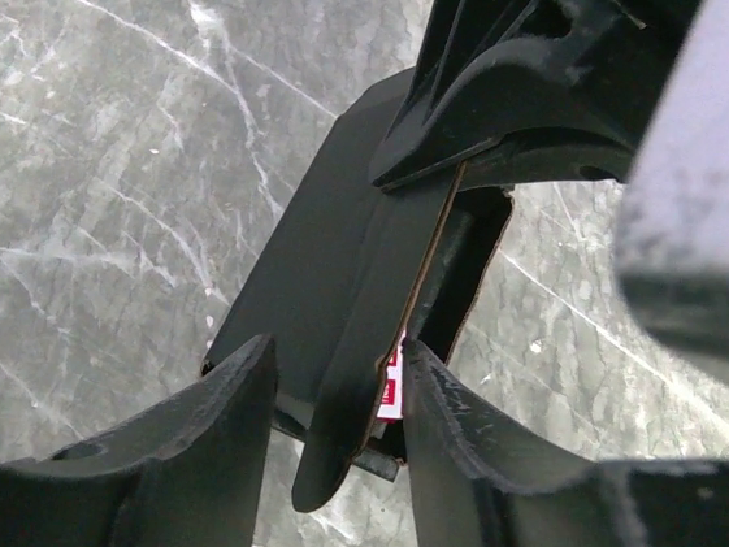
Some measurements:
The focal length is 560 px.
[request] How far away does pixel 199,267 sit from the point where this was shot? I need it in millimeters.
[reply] About 246 millimeters
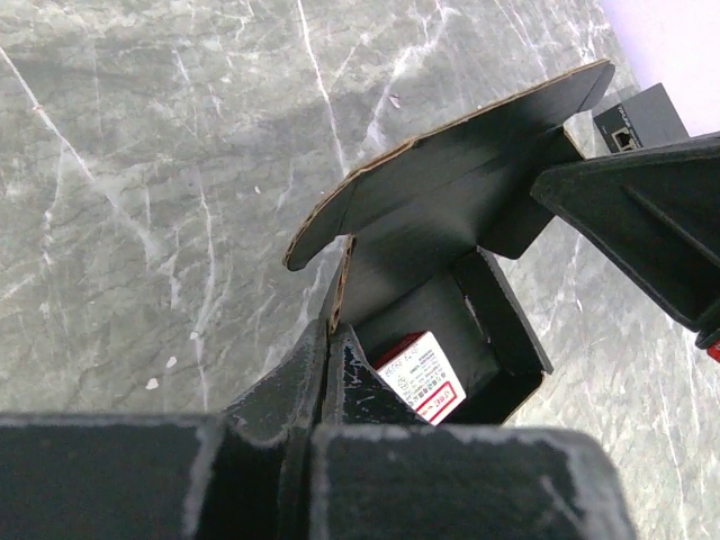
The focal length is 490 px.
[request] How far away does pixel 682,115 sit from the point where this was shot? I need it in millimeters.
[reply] About 525 millimeters
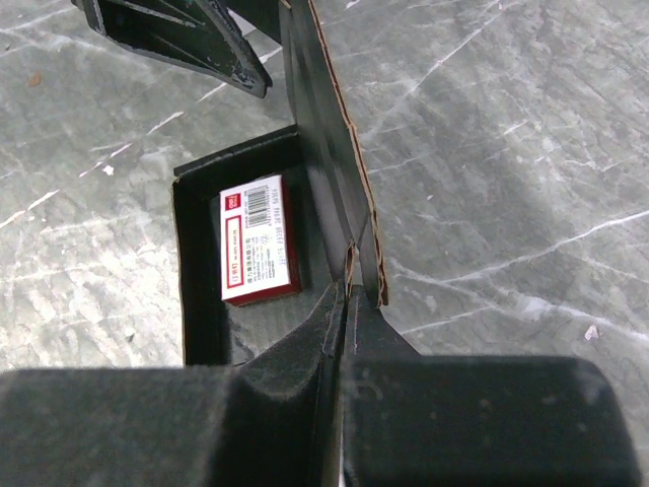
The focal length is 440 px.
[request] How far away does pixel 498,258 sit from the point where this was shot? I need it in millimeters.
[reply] About 240 millimeters
